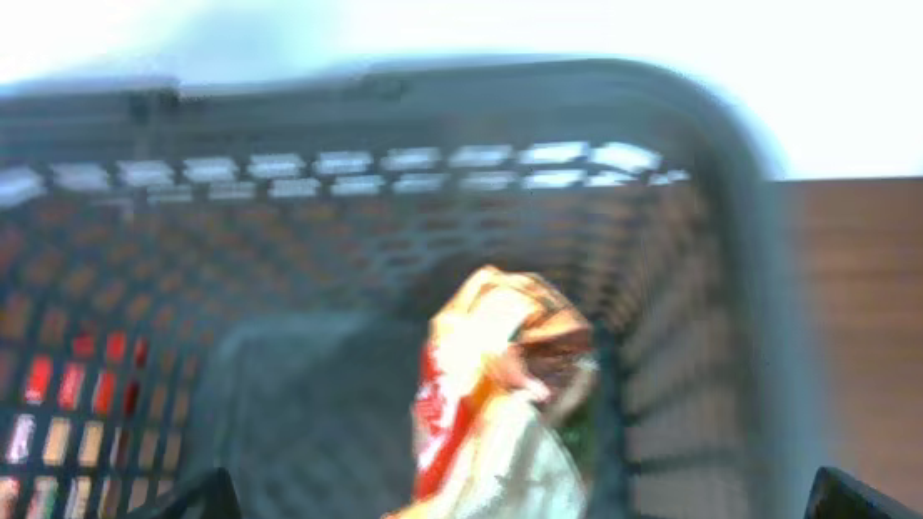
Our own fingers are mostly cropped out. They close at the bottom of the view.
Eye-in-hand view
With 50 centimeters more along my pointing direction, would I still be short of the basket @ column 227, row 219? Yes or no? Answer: No.
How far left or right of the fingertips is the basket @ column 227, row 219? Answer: Just about 0.186 meters to the left.
